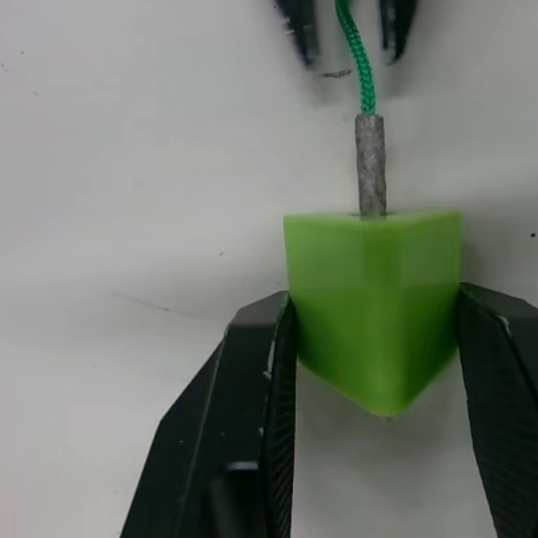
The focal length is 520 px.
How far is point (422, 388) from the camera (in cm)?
8.8
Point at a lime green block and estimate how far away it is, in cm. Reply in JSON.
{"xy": [374, 304], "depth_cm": 8.0}
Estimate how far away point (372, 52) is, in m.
0.10
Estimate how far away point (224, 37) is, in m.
0.10
